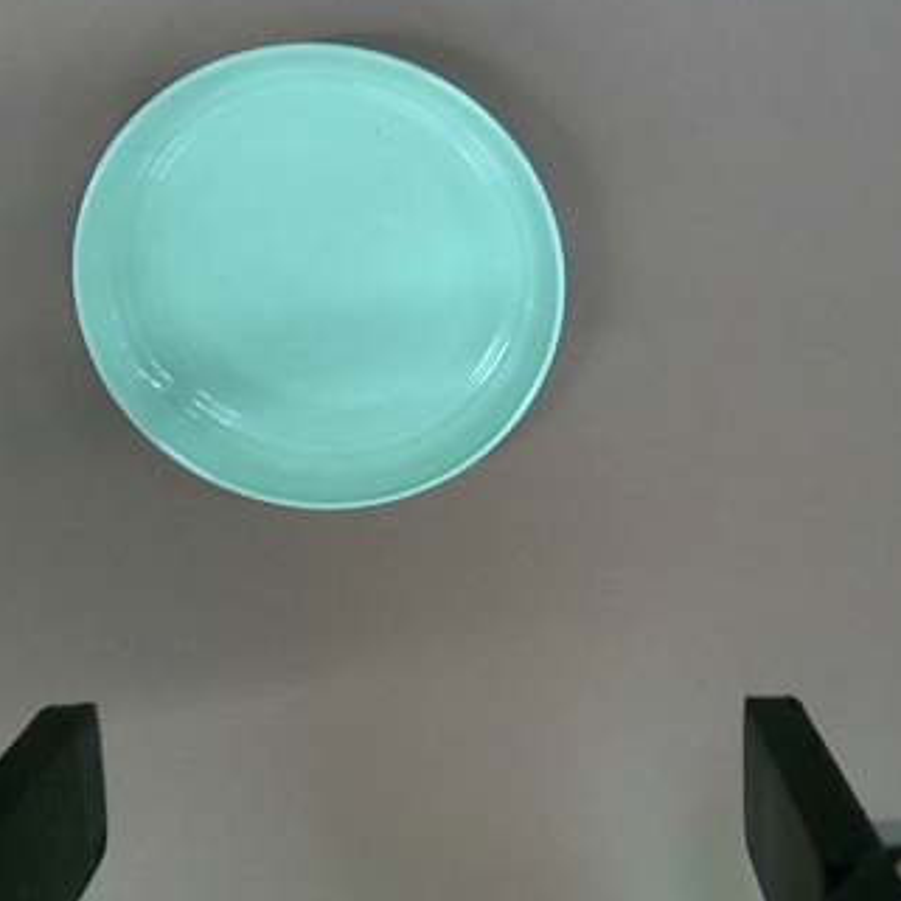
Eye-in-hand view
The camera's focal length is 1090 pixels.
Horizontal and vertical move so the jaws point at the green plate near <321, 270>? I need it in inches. 2.3 inches to the left; 1.9 inches up.
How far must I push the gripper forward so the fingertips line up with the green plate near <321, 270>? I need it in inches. Approx. 12.0 inches.
